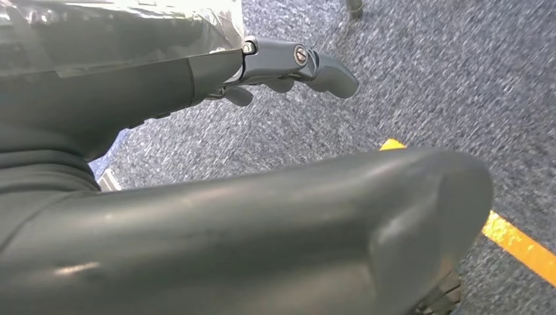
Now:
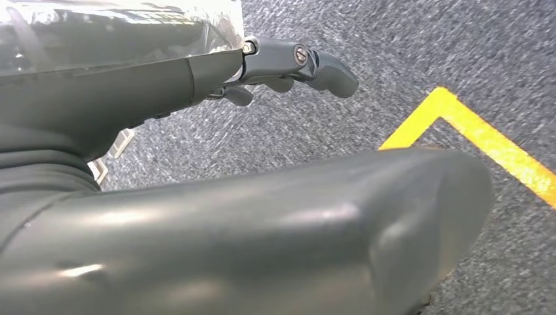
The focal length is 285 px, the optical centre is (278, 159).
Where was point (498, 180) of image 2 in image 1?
hidden
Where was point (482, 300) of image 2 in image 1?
out of view
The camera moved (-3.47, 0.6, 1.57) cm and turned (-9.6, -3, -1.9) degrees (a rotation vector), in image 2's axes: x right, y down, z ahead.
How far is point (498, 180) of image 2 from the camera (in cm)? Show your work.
In image 1: hidden, so can't triangulate
Depth ~ 41.0 cm
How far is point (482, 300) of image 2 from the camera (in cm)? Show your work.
In image 1: out of view, so can't triangulate
Depth ~ 41.4 cm
